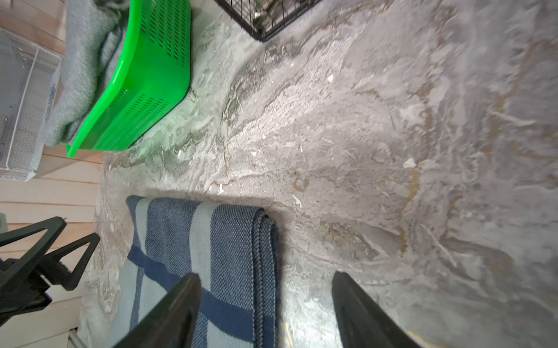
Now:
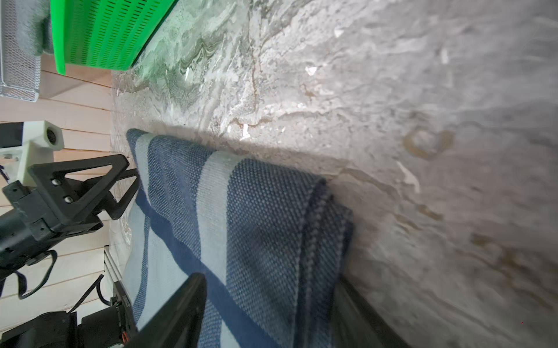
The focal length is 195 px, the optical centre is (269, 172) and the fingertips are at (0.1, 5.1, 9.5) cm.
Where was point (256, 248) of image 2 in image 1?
[229, 254]
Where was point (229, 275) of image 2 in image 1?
[212, 281]
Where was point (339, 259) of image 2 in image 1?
[270, 245]
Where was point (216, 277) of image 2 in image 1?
[204, 286]
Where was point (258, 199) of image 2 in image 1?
[228, 224]
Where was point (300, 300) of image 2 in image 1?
[255, 273]
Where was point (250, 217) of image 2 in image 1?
[224, 236]
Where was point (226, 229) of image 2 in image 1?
[210, 249]
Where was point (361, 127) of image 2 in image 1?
[277, 180]
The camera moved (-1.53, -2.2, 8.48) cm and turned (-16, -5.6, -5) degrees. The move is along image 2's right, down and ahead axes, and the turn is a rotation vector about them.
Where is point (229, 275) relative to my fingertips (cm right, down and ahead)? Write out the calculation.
Match in image 1: (212, 281)
Lens distortion: small
With the camera's turn undone = (212, 281) rotated by (16, 5.6, 5) degrees = (231, 212)
Disparity in y = 212 − 275 = -63 px
Pixels from centre = 212 − 172 = 40 px
Depth = (focal length × move down − pixels from centre × move ahead) ÷ disparity = (195 × (-2.2) − 40 × 8.48) ÷ (-63) = (-429 − 339.2) ÷ (-63) = -768.2 ÷ (-63) = 12.2 cm
Right of the camera ≈ -2.5 cm
Down from the camera ≈ 6.0 cm
From the fingertips = (right, down, depth) − fingertips = (-2.5, 6.0, 12.2) − (0.1, 5.1, 9.5) = (-2.6, 0.9, 2.7) cm
Would closing now pinch that exact spot? no
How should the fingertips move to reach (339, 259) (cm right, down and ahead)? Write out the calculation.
Match in image 1: (270, 245)
Lens distortion: small
With the camera's turn undone = (270, 245) rotated by (16, 5.6, 5) degrees = (285, 188)
Disparity in y = 188 − 259 = -71 px
Pixels from centre = 188 − 172 = 16 px
Depth = (focal length × move down − pixels from centre × move ahead) ÷ disparity = (195 × (-2.2) − 16 × 8.48) ÷ (-71) = (-429 − 135.68) ÷ (-71) = -564.68 ÷ (-71) = 8.0 cm
Right of the camera ≈ 2.9 cm
Down from the camera ≈ 3.3 cm
From the fingertips = (right, down, depth) − fingertips = (2.9, 3.3, 8.0) − (0.1, 5.1, 9.5) = (2.8, -1.8, -1.5) cm
Would closing now pinch that exact spot? no
